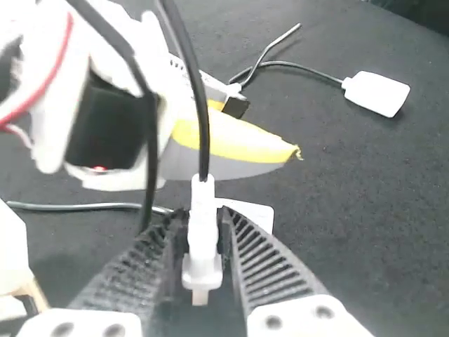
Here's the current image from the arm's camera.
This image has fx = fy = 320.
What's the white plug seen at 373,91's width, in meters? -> around 0.03 meters
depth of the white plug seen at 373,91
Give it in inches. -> around 11 inches
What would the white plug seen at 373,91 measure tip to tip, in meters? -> around 0.05 meters
